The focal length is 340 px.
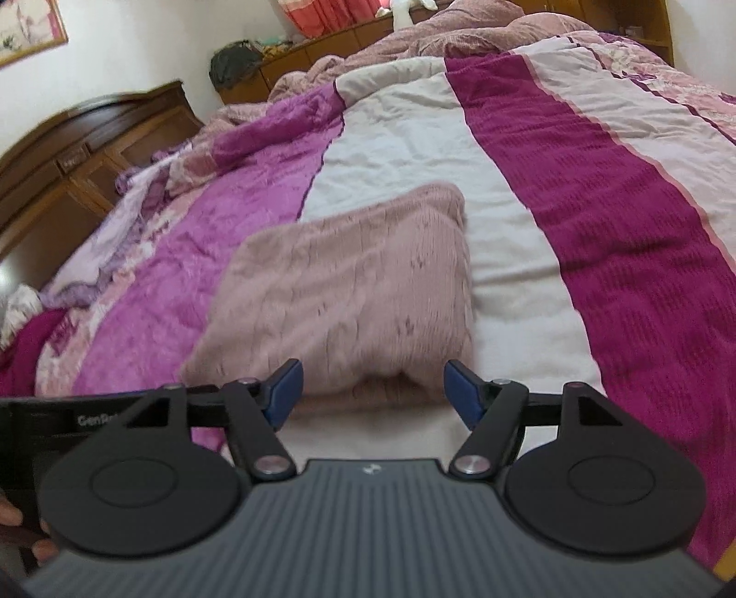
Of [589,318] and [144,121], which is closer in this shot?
[589,318]

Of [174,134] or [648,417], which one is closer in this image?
[648,417]

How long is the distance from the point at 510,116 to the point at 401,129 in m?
0.209

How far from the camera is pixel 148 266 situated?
1.900 feet

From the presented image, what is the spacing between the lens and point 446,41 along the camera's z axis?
72.7cm

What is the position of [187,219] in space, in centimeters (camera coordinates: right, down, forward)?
(-45.2, -15.7, 73.4)

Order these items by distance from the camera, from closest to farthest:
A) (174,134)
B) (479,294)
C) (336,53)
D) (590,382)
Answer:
1. (590,382)
2. (479,294)
3. (174,134)
4. (336,53)

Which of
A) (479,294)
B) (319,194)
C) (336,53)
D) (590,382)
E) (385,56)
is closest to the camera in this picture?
(590,382)

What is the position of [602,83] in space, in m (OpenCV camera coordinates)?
(0.438, -0.383, 0.461)

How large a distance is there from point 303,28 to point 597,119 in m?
2.595

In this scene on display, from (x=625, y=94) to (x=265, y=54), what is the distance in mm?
2608

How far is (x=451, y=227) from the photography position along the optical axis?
0.824 ft

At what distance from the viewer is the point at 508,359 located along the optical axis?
0.207 metres

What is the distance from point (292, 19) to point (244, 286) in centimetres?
274.6

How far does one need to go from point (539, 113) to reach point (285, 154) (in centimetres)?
56.4

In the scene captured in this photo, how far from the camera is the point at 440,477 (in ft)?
0.174

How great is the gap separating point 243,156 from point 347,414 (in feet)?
2.703

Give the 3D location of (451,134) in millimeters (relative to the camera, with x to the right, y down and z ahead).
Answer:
(127, -246, 515)

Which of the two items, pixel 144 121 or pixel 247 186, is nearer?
pixel 247 186

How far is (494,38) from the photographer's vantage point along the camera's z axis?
0.717 metres

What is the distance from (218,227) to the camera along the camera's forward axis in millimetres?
568

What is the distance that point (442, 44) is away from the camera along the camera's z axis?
2.403ft

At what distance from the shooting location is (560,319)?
211 mm
